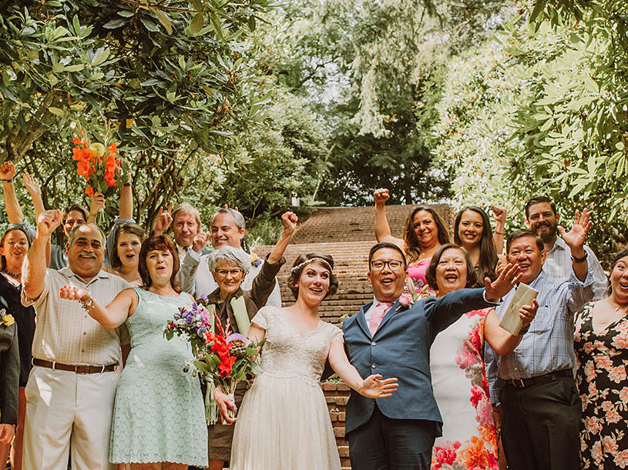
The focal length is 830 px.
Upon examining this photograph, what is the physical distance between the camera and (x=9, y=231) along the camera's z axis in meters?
5.46

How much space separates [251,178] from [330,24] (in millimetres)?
5314

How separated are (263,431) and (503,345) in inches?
54.7

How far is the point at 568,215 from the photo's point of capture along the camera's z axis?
1066cm

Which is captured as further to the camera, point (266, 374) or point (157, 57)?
point (157, 57)

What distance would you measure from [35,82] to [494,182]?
8578 mm

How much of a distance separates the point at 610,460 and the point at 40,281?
334 cm

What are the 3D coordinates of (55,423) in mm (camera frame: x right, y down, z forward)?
(-1452, 1062, 4672)

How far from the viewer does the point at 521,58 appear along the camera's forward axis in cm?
975

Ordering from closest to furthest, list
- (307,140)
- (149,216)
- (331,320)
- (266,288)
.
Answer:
1. (266,288)
2. (331,320)
3. (149,216)
4. (307,140)

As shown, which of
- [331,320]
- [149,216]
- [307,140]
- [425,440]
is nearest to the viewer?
[425,440]

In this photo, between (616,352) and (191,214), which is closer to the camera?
(616,352)

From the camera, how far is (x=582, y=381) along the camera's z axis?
4753 mm

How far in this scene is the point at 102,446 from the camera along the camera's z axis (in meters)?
4.70

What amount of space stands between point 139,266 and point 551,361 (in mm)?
2570

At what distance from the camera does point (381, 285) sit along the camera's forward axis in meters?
4.59

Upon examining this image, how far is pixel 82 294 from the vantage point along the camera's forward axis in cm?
451

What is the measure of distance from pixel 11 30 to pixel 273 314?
6.81 feet

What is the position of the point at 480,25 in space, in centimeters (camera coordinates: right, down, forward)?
(294, -370, 1480)

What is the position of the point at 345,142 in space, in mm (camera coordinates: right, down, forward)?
(1068, -3084, 28084)

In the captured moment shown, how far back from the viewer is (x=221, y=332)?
191 inches

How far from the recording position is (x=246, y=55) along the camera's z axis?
10692mm

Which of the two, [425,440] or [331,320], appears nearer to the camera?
[425,440]
